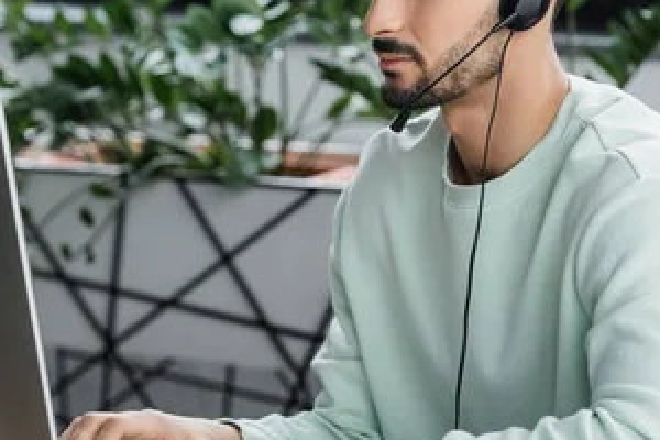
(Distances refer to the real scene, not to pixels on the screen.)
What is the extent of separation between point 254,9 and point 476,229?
224 centimetres

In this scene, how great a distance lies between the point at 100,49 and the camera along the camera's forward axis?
19.3ft

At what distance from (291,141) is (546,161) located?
2.57 meters

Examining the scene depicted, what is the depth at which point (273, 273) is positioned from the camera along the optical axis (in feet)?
16.8

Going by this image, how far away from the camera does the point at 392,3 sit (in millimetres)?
3067

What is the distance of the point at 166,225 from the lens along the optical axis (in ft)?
17.4

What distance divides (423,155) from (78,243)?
2.26 meters

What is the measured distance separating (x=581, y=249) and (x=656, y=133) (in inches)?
5.7

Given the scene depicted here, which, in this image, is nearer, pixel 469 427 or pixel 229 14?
pixel 469 427

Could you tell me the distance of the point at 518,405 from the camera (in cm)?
312

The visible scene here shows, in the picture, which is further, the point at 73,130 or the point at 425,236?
the point at 73,130

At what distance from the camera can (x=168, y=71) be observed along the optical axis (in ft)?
17.7

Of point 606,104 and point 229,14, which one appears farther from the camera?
point 229,14

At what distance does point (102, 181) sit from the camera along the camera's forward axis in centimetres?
537

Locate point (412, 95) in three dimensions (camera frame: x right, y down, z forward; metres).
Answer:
(0.07, -0.11, 3.07)

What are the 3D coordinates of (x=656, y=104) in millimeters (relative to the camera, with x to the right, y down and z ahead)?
(492, -174, 5360)

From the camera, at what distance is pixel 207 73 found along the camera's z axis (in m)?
5.39

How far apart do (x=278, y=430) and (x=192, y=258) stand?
6.67ft

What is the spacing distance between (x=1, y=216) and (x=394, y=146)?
0.92 meters

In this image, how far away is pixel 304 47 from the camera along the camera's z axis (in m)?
5.98

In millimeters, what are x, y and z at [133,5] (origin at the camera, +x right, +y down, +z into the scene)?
(-313, -341, 5631)
